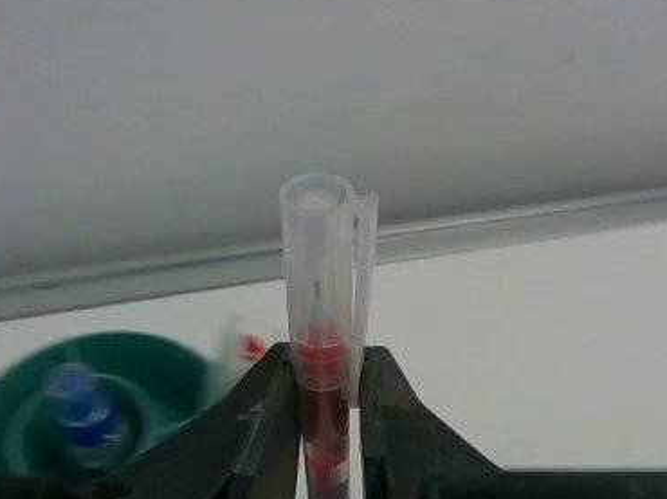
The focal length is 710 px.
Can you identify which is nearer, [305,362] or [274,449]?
[274,449]

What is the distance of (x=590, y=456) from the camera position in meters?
0.442

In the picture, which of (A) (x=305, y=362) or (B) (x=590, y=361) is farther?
(B) (x=590, y=361)

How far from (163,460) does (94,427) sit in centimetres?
24.2

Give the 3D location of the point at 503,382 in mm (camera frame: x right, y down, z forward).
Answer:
(118, 92, 480)

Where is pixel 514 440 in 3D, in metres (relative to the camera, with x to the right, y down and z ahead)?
(0.118, 0.125, 0.450)

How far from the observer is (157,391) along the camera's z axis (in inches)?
16.08

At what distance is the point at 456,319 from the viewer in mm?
516

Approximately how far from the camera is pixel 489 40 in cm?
51.8

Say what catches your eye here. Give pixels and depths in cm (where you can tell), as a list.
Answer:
- thin red pen (325,438): 13.8 cm
- round teal tub (18,404)
- blue-capped bottle (87,408): 30.1 cm

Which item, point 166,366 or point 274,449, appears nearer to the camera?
point 274,449

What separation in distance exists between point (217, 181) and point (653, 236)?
36.0 cm

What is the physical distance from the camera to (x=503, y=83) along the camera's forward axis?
0.549 meters

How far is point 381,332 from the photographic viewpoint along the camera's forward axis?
19.94 inches

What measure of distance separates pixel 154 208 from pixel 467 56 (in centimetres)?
26.6

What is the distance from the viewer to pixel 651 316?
1.715ft

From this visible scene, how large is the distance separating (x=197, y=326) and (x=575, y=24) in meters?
0.356

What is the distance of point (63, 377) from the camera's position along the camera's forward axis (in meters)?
0.295
